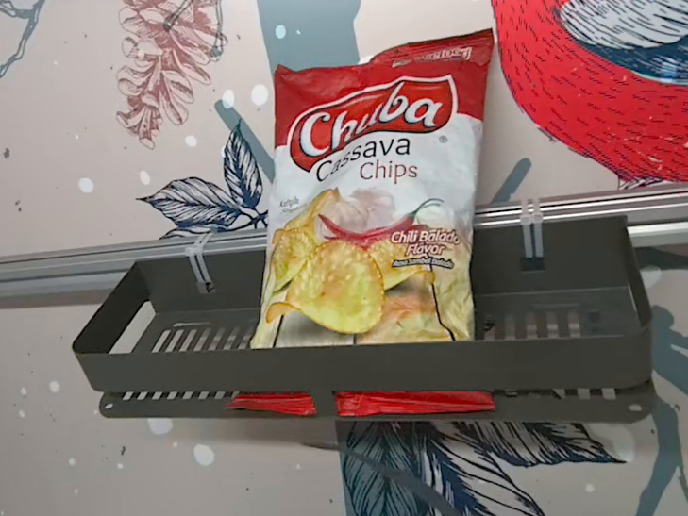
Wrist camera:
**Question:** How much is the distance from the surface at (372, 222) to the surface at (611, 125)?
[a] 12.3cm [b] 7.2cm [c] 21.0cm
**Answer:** c

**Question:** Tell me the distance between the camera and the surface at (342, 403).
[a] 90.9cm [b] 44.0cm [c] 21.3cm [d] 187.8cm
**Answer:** b

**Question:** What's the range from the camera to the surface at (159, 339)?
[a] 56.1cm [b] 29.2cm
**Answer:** a

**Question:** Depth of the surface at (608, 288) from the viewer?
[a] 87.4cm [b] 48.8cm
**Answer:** b

